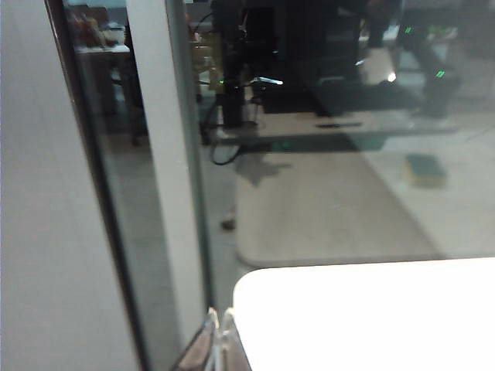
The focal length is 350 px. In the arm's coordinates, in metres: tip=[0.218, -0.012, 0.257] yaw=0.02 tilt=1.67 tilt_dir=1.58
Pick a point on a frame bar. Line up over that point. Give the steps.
Frame bar: pixel (167, 154)
Going straight down, the gripper lands: below the picture
Offset right in the picture ≈ -0.087 m
Offset up in the picture ≈ 0.283 m
Picture right, in the arm's axes = (cos(yaw), sin(yaw)) = (cos(0.02), sin(0.02)) = (1.000, 0.020)
Picture up, in the arm's axes = (-sin(yaw), cos(yaw)) = (-0.020, 1.000)
Move = offset right × picture right + offset up × picture up = -0.087 × (1.000, 0.020) + 0.283 × (-0.020, 1.000) = (-0.093, 0.281) m
Goal = tip + move = (0.218, -0.012) + (-0.093, 0.281) = (0.125, 0.269) m
Distance to move = √((-0.093)² + 0.281²) = 0.296 m
Lined up before the move (within 0.02 m)? 0.296 ≥ 0.02, so no
